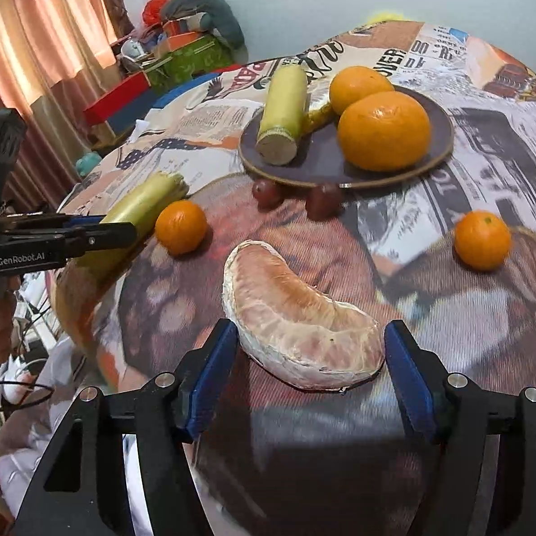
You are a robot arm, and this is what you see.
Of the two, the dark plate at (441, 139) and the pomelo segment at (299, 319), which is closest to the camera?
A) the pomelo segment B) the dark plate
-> A
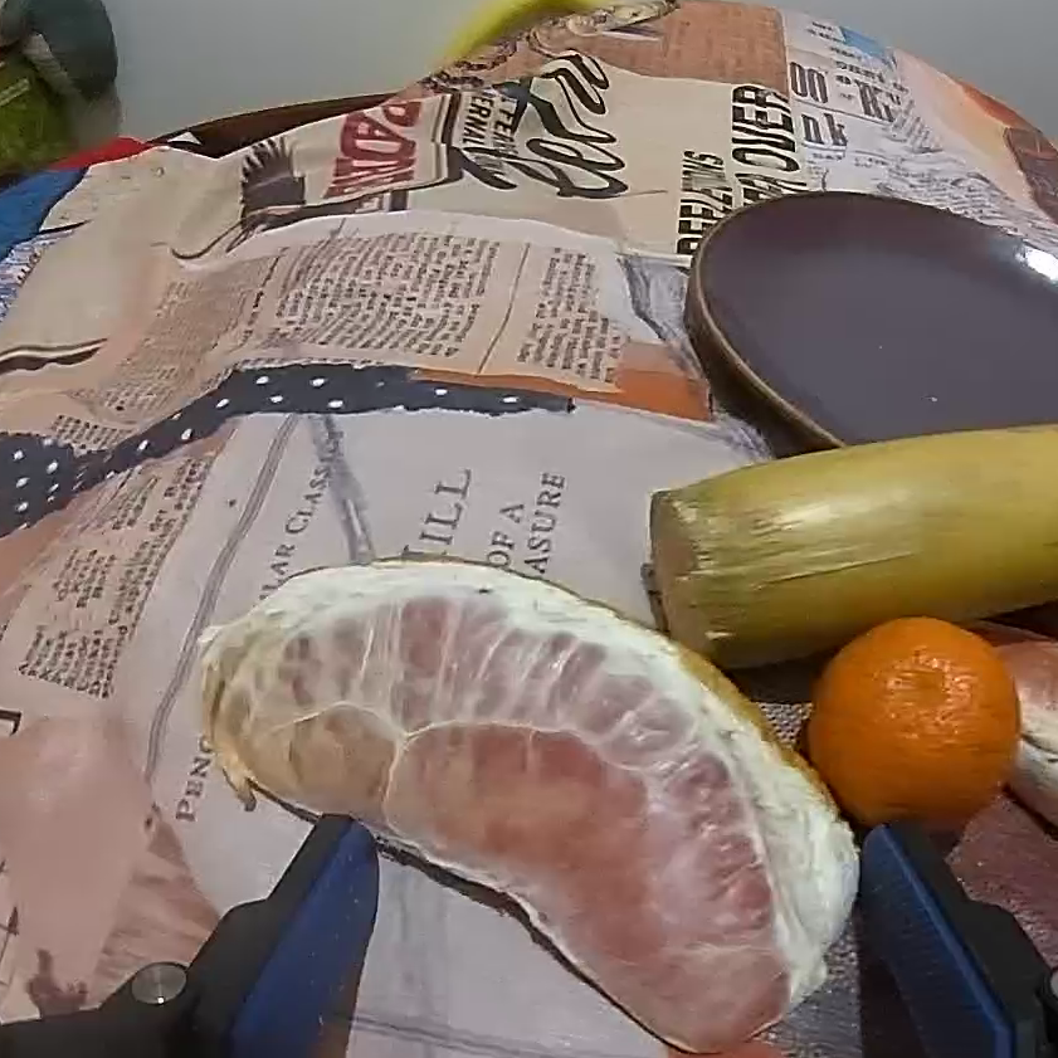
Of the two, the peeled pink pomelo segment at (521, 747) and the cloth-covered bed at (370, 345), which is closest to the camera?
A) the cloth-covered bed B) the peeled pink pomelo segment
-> B
